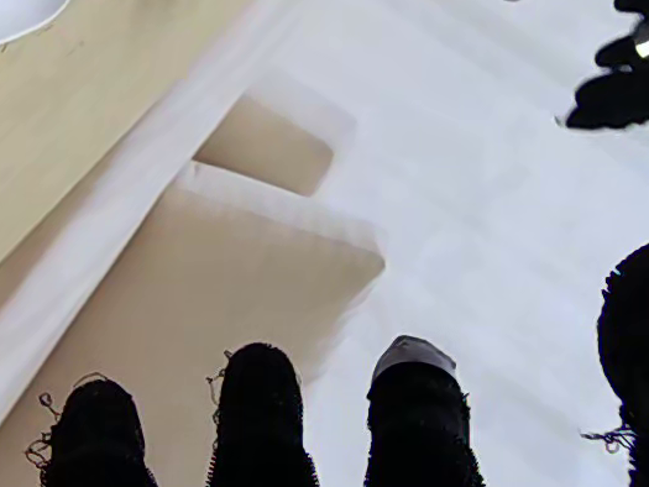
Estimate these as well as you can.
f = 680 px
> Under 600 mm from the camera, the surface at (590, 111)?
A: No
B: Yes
B
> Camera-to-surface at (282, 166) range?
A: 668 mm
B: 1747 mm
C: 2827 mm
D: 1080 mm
A
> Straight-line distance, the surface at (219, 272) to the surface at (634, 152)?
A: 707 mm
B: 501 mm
B
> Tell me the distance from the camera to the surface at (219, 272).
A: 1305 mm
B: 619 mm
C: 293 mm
B
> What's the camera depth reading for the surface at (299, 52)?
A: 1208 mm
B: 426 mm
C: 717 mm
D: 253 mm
C
